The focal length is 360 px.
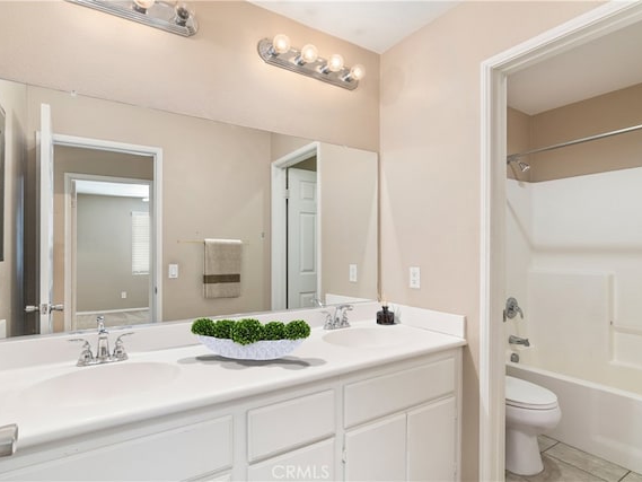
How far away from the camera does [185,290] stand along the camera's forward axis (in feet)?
5.34

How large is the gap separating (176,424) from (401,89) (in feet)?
6.53

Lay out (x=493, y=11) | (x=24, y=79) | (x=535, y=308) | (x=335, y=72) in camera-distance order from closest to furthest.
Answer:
(x=24, y=79) < (x=493, y=11) < (x=335, y=72) < (x=535, y=308)

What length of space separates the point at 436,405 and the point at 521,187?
208 centimetres

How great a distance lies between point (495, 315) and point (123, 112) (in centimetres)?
185

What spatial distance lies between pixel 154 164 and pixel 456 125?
1438mm

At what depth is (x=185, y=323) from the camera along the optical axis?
1.57m

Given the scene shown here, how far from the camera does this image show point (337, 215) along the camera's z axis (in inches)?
84.7

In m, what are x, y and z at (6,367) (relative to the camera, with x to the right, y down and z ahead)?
(-1.08, 0.43, 1.22)

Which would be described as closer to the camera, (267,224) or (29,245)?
(29,245)

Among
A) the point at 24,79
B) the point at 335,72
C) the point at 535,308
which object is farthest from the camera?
the point at 535,308

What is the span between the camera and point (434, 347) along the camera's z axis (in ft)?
5.27

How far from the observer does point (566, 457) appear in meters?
2.20

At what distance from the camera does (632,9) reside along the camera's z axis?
1.27 m

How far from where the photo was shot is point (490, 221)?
166cm

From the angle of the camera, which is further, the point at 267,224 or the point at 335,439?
the point at 267,224

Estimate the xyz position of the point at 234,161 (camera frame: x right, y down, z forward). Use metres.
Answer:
(-0.43, -0.39, 1.77)

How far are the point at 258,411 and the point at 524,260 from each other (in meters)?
2.61

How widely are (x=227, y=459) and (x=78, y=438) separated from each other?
419 mm

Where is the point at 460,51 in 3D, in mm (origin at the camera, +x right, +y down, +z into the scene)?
(686, -932, 1800)

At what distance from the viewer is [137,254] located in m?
1.53

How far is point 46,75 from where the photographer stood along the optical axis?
4.39ft

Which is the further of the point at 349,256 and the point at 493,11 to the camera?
the point at 349,256
